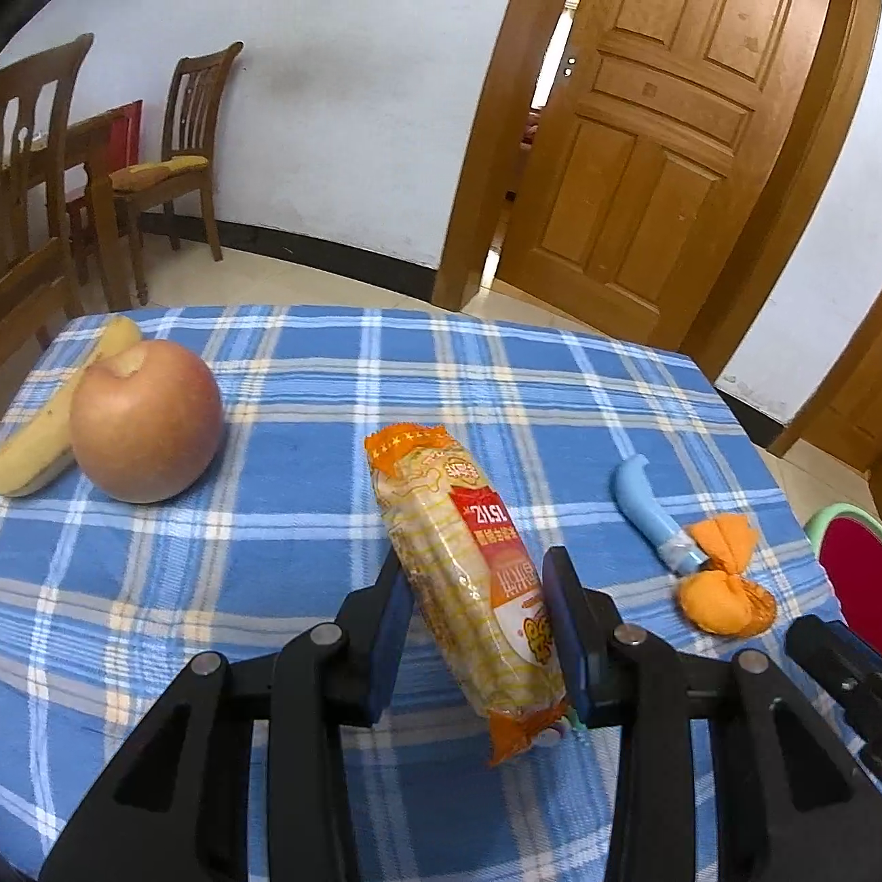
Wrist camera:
1. With the gripper opened to 0.6 inches, will the snack packet near (472, 574) fit between the fingers? Answer yes or no.
no
2. between the snack packet near (472, 574) and the blue plaid cloth near (547, 408) which is further from camera
the blue plaid cloth
